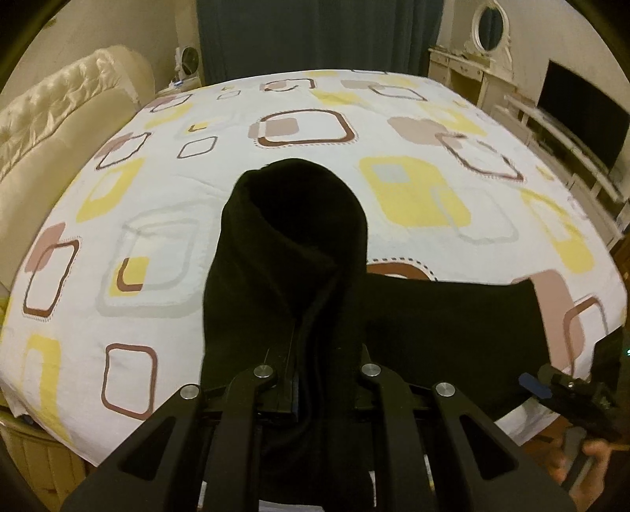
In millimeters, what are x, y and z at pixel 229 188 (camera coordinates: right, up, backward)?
(-164, 136, -414)

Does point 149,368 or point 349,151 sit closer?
point 149,368

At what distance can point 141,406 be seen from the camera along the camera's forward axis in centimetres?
19.3

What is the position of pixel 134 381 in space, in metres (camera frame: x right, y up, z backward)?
(-0.232, -0.151, -0.211)

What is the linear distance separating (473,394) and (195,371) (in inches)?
12.01

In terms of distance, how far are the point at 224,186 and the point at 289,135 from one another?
0.759ft

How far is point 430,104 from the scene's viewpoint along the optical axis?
2.454ft

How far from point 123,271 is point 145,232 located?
8.7 cm

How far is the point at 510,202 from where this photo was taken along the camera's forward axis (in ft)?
1.29

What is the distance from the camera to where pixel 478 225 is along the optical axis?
0.35 m

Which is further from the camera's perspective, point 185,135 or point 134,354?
point 185,135

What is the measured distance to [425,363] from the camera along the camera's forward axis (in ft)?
0.67

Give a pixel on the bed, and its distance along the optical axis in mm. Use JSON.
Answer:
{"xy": [165, 196], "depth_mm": 416}

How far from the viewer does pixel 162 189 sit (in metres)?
0.43

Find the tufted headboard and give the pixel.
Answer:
(59, 110)

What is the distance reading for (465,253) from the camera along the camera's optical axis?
0.32m

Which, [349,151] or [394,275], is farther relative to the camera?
[349,151]

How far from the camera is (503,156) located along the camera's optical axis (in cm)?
52.0

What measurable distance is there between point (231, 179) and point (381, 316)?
372mm
